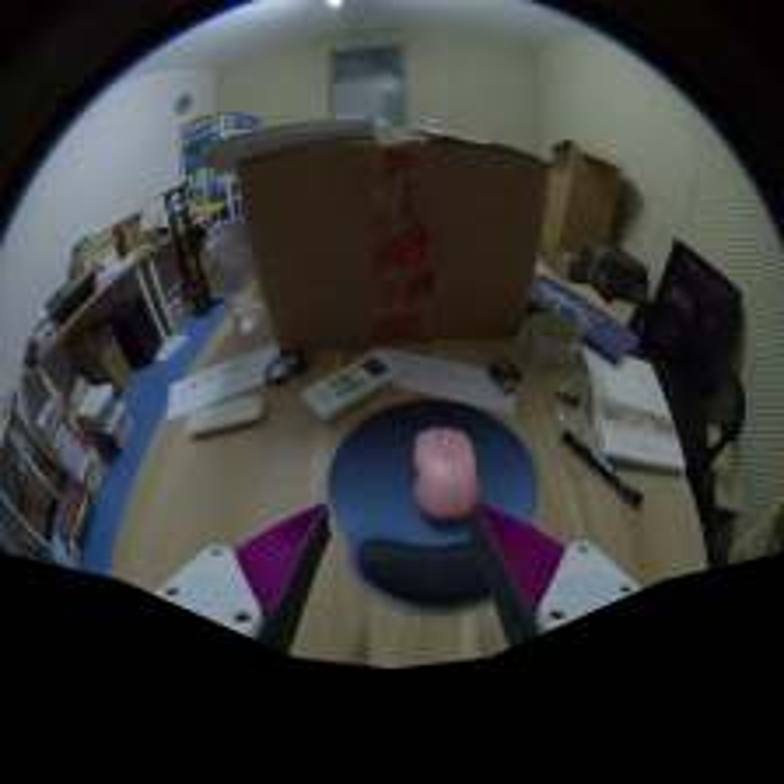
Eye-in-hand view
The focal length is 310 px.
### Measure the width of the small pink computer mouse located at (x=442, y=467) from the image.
approx. 5.7 centimetres

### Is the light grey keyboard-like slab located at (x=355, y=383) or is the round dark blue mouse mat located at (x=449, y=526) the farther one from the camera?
the light grey keyboard-like slab

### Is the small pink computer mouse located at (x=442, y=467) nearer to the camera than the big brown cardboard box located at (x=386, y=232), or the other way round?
the small pink computer mouse

